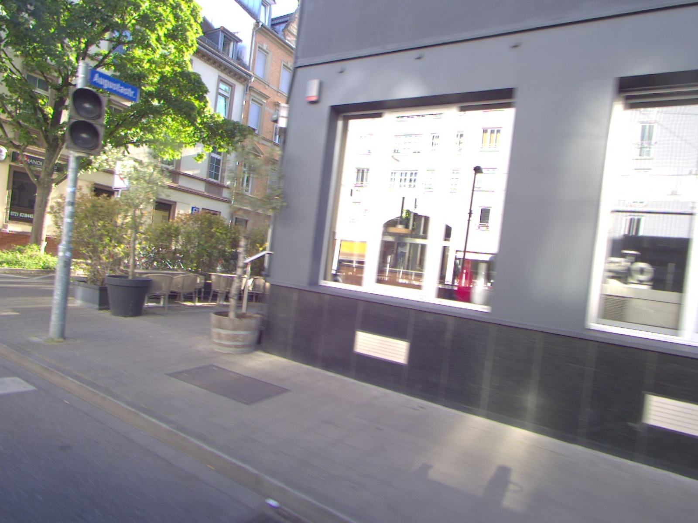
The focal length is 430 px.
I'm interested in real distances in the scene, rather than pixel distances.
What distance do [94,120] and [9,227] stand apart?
16017 mm

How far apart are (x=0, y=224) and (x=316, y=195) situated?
17681 mm

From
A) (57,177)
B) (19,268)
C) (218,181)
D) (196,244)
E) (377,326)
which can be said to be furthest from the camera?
(218,181)

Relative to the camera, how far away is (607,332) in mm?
4121

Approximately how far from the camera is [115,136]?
15101mm

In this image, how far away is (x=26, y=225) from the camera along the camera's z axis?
18.1m

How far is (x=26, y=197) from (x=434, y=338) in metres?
25.1

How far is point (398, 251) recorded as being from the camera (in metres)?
14.2

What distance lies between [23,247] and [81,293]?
342 inches

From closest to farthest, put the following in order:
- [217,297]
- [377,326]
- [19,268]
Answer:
[377,326], [217,297], [19,268]

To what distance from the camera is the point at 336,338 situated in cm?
538

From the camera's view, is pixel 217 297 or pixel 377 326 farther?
pixel 217 297

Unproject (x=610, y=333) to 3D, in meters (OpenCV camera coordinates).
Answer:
(2.53, 0.67, 4.10)

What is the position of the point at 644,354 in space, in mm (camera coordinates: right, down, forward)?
(2623, 796, 3744)

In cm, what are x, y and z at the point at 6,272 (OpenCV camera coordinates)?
(-982, 30, 1256)

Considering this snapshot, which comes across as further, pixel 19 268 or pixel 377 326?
pixel 19 268

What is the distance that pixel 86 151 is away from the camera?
18.0ft

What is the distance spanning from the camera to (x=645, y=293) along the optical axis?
415cm

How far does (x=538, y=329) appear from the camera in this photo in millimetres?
4145

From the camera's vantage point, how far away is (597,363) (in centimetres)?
388

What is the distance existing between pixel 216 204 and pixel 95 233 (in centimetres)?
1833

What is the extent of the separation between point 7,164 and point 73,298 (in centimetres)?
1195

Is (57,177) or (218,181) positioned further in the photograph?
(218,181)
